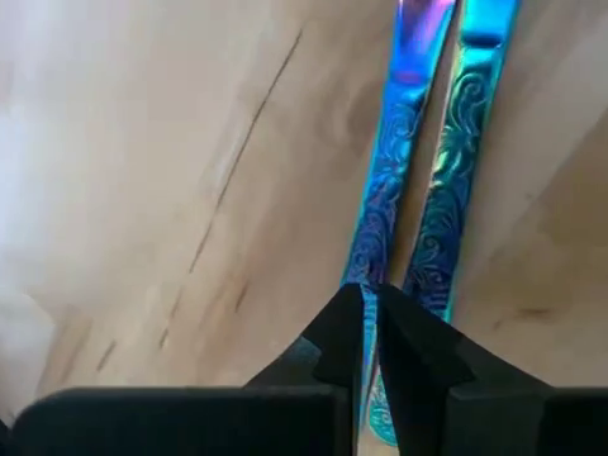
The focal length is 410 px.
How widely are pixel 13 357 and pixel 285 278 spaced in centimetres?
17.5

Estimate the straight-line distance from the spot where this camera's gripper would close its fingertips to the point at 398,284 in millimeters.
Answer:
13

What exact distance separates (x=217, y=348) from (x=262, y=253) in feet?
0.15

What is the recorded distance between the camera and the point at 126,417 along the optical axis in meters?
0.04

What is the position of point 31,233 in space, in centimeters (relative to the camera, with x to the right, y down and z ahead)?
(-12.0, 0.3, 18.9)

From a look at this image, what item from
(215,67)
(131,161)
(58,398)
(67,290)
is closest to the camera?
(58,398)

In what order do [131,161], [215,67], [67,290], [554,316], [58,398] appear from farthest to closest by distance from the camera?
[67,290]
[131,161]
[215,67]
[554,316]
[58,398]

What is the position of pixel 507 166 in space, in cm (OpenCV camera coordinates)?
(5.0, -1.5, 9.8)

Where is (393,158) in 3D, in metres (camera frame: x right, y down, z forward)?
(0.024, -0.018, 0.108)

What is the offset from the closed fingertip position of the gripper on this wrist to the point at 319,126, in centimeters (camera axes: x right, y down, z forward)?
(-1.3, -4.9, 0.9)

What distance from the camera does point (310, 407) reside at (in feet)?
0.11

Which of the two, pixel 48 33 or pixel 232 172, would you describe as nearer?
pixel 232 172

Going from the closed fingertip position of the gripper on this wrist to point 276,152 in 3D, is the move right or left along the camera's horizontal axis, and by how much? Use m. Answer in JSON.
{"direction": "left", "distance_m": 0.026}

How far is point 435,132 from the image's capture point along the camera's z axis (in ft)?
0.34

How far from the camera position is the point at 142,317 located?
0.555 ft

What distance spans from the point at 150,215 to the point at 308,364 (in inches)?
4.32

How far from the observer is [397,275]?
0.12 m

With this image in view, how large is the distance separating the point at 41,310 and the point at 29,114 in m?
0.09

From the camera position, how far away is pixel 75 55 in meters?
0.15

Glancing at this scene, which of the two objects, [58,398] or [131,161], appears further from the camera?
[131,161]

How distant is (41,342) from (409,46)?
0.694 ft

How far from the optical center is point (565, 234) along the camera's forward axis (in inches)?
3.75

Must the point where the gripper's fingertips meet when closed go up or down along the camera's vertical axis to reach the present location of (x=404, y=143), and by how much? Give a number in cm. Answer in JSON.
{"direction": "up", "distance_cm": 4.2}

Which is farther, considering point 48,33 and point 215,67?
point 48,33

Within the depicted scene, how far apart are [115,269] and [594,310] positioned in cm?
16.5

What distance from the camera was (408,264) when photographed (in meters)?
0.11

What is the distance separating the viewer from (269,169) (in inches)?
5.04
